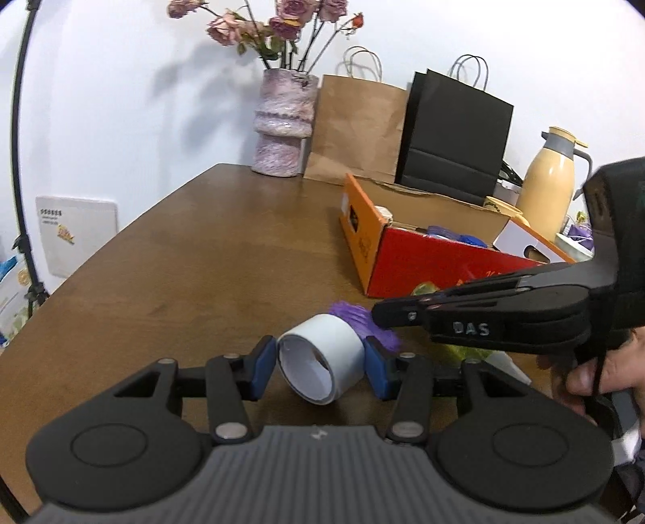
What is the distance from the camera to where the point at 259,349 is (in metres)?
0.121

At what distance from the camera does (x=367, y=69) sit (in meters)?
0.619

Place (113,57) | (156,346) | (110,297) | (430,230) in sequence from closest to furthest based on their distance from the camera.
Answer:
(156,346) → (110,297) → (430,230) → (113,57)

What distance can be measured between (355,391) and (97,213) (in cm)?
97.1

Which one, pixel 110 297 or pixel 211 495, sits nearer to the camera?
pixel 211 495

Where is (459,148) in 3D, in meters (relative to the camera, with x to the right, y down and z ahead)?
(0.325, -0.282, 0.611)

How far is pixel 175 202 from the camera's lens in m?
0.405

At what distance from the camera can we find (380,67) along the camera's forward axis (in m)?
0.613

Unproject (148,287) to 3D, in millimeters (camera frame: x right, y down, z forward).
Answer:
(-145, 16, 225)

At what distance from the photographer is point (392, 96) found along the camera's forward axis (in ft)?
1.985

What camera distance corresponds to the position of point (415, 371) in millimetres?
91

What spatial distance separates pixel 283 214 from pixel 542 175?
603mm

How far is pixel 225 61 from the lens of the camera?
1.957 feet

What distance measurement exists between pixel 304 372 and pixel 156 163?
2.613ft

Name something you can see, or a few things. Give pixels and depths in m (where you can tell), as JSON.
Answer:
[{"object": "black bag", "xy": [451, 137], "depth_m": 0.602}, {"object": "yellow jug", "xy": [552, 181], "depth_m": 0.526}, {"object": "white tape roll", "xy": [320, 359]}, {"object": "pink vase", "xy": [282, 125], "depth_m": 0.574}, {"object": "open box", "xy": [423, 261], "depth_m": 0.258}, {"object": "brown table", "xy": [202, 261], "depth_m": 0.277}]

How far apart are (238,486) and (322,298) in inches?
8.85

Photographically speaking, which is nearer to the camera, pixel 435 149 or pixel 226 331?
pixel 226 331

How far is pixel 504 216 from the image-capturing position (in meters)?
0.482
